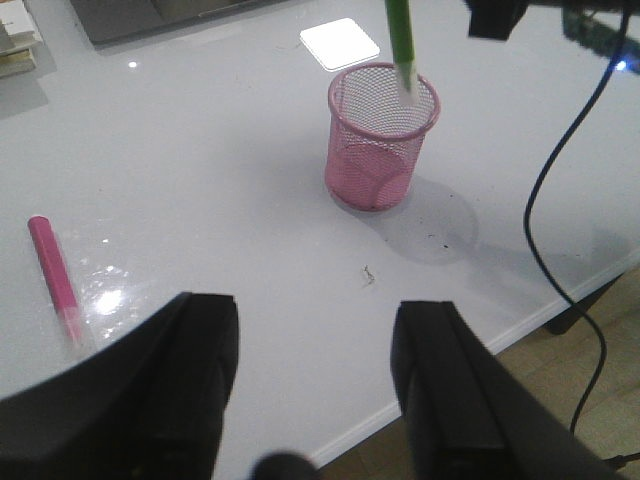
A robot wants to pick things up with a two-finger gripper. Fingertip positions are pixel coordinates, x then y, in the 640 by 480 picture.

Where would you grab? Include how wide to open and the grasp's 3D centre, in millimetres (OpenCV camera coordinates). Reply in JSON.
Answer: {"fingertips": [[30, 277], [79, 258]], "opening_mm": 37, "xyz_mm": [-212, 40, 394]}

